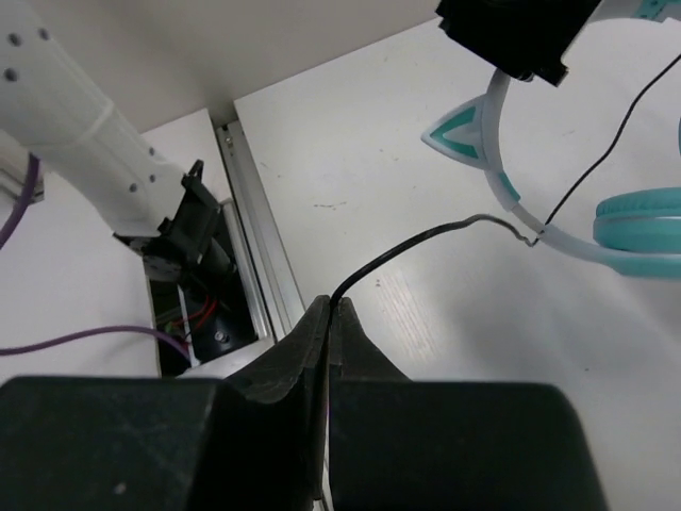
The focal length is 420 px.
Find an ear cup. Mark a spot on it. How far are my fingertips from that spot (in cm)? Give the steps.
Where the fingertips would meet: at (333, 306), depth ≈ 14.9 cm
Ear cup: at (640, 220), depth ≈ 24.5 cm
Forward = object depth - fingertip depth = 24.5 - 14.9 = 9.6 cm
Right of the fingertips ≈ 17.8 cm
Down from the fingertips ≈ -3.8 cm
Total distance = √(forward² + right² + down²) = √(9.6² + 17.8² + (-3.8)²) = 20.6 cm
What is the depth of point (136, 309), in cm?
48.8
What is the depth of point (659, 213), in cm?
23.8
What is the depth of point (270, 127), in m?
0.604
